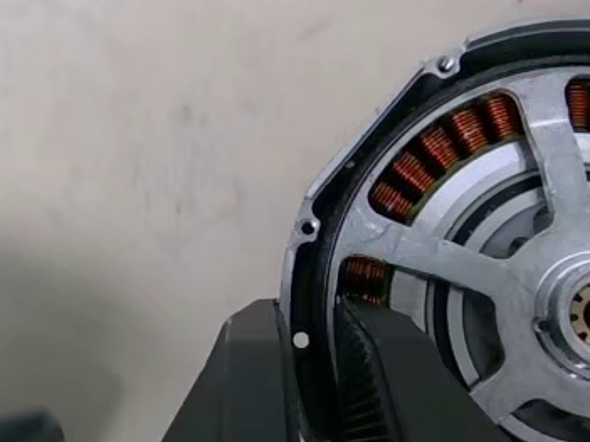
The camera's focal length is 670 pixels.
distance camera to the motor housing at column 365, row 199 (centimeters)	10.0
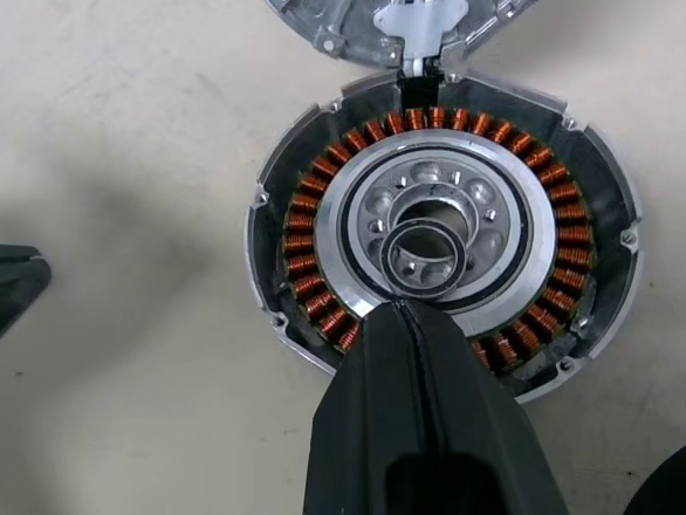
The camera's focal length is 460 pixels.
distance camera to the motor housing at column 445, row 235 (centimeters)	11.3
